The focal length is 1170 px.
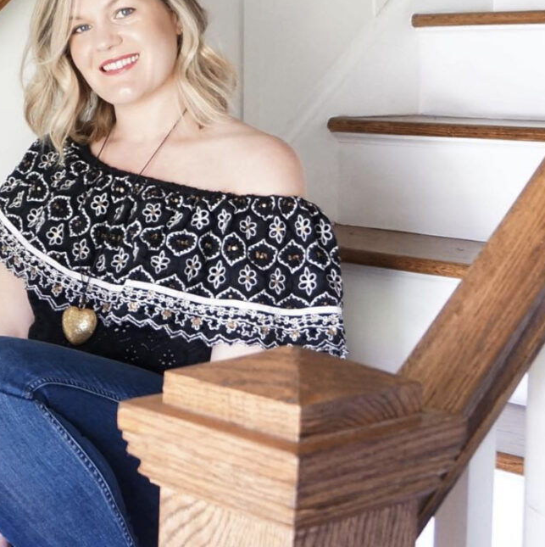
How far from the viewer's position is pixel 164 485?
2.31ft

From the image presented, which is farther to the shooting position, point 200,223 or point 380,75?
point 380,75

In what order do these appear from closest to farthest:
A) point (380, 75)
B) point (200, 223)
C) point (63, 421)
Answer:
point (63, 421) < point (200, 223) < point (380, 75)

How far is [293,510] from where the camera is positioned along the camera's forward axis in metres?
0.62

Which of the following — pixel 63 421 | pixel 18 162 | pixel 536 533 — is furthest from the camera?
pixel 18 162

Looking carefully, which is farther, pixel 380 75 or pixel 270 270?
pixel 380 75

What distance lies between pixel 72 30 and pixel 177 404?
121 cm

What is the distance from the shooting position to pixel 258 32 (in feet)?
7.50

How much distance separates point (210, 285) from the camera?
1.60 meters

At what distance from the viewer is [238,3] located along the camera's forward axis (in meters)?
2.24

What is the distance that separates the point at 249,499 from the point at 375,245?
1480mm

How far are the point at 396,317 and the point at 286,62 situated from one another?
2.05ft

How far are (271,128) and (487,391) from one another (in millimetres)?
1603

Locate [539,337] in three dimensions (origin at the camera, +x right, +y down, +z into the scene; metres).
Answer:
(0.19, 0.04, 0.83)

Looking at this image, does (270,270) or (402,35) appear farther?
(402,35)

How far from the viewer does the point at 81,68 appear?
179 cm

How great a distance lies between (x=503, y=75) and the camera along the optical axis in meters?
2.48

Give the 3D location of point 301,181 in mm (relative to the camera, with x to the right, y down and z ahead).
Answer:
(41, -131, 1676)

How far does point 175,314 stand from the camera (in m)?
1.61

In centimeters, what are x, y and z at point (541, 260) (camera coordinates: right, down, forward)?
(19, -1, 84)

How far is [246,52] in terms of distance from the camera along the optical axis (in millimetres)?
2266

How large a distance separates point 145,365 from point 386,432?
1.00 metres

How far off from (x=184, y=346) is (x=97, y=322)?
0.14 m
